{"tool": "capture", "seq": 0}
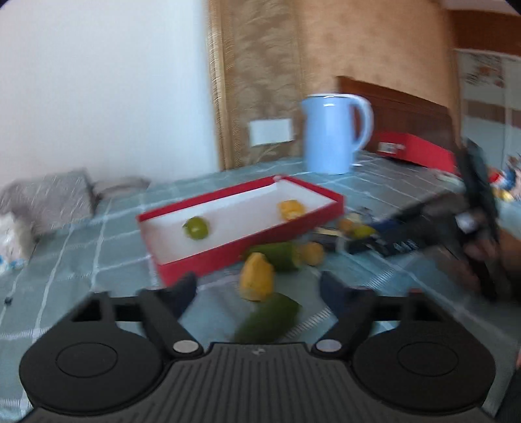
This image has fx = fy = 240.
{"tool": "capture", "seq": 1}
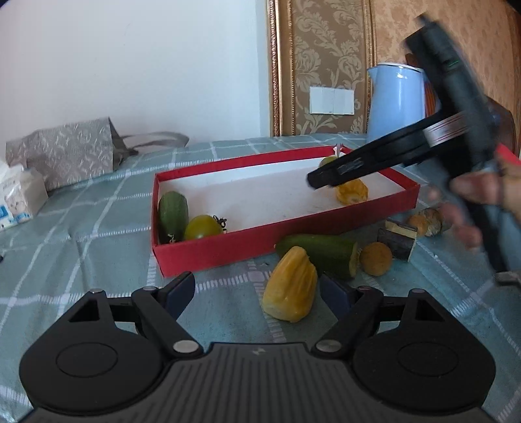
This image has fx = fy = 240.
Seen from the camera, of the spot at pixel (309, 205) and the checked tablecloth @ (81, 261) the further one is the spot at pixel (309, 205).
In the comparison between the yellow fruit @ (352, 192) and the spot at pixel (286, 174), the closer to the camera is the yellow fruit @ (352, 192).
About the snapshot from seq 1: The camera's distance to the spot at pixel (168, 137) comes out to 563 mm.
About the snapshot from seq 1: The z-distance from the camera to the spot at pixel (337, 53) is 640 mm.
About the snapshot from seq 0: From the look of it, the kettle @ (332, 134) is 636 mm from the camera.
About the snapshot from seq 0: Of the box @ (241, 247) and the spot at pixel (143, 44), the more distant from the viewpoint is the spot at pixel (143, 44).
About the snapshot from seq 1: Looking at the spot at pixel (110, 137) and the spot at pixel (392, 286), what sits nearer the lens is the spot at pixel (392, 286).
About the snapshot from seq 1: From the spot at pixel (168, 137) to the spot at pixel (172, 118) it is 177 mm.
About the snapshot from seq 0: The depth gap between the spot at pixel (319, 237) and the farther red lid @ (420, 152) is 394 mm.
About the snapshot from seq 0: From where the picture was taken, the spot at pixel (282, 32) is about 756 mm away.
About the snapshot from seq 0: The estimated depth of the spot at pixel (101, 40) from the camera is 532 mm.
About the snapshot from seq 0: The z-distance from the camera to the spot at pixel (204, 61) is 748 mm.
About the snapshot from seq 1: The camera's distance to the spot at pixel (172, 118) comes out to 695 mm.
